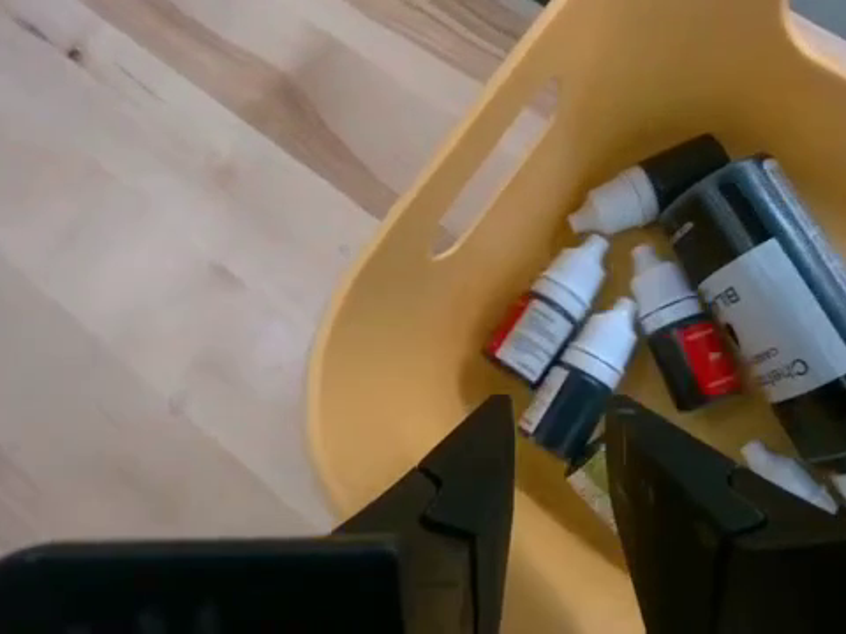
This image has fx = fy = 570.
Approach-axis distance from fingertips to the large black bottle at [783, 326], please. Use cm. 3.3
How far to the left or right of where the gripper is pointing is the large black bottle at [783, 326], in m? right by 0.056
